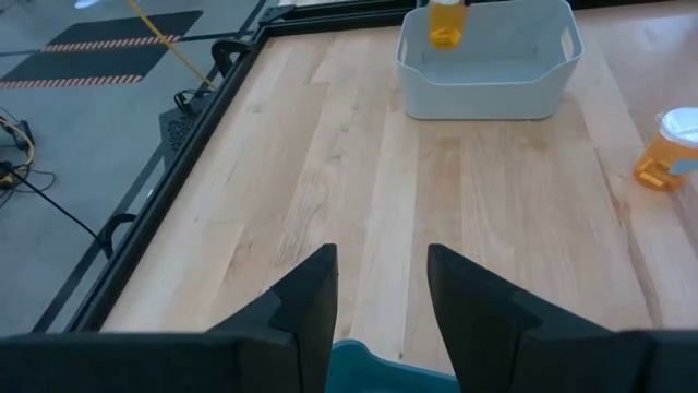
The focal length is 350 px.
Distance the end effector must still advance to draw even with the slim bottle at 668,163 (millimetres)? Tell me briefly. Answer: Around 209 millimeters to go.
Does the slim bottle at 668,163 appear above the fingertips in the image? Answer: Yes.
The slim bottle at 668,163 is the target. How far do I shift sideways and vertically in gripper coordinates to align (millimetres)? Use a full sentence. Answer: It's 272 millimeters to the right and 21 millimeters down in the gripper's frame.
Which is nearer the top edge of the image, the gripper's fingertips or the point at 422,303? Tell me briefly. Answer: The gripper's fingertips are closer to the top edge than the point at 422,303.
